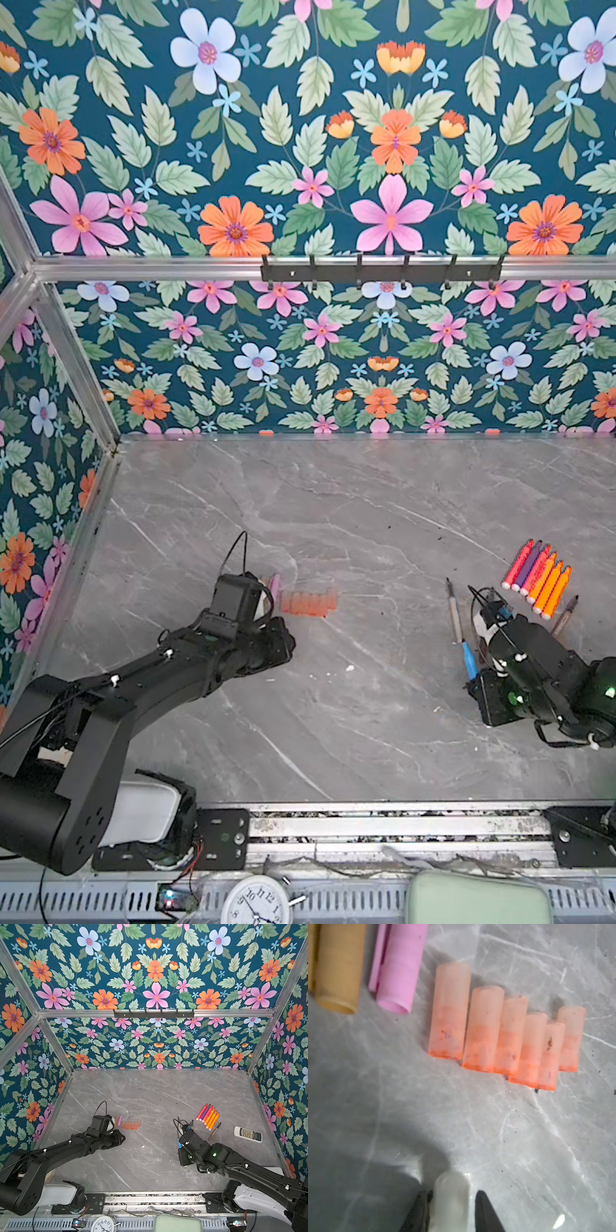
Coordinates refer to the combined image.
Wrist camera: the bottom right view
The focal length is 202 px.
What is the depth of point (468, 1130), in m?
0.106
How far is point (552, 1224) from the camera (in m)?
0.146
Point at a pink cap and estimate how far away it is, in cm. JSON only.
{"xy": [399, 959], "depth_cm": 7.4}
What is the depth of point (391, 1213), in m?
0.090
